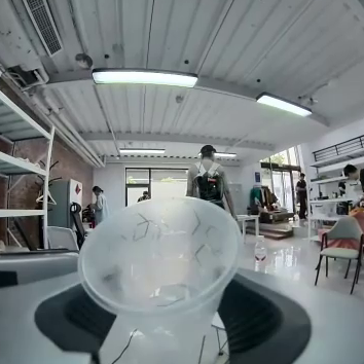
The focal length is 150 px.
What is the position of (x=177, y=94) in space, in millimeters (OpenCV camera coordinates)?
(-58, -1513, 2482)

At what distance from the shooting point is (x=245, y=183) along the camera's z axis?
19.333ft

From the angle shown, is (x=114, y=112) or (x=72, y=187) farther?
(x=114, y=112)

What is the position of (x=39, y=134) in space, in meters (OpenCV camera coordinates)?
(-1.568, -0.565, 1.287)

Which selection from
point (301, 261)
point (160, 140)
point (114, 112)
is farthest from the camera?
point (160, 140)

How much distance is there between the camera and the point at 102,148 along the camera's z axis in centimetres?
441.3

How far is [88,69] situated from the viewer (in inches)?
65.75

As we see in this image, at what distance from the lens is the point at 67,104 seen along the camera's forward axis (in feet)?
7.44

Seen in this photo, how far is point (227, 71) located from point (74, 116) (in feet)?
9.84

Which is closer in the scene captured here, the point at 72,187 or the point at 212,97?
the point at 72,187

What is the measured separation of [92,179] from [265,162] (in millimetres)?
6573

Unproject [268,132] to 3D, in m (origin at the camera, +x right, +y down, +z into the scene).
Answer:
(2.370, -1.363, 3.904)

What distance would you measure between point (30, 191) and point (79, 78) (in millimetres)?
1843

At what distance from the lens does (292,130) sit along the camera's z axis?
366.2 cm

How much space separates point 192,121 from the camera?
337.9 cm

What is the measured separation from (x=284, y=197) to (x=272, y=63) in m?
5.42

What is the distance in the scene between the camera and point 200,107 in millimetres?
2903

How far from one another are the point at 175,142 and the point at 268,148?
3.08 meters

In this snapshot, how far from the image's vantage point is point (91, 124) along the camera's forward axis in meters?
3.13

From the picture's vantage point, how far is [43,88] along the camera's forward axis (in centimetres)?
142.1

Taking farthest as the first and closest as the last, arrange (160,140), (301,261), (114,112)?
(160,140) → (114,112) → (301,261)

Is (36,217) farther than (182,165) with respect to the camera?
No

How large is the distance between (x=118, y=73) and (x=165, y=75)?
0.53 m
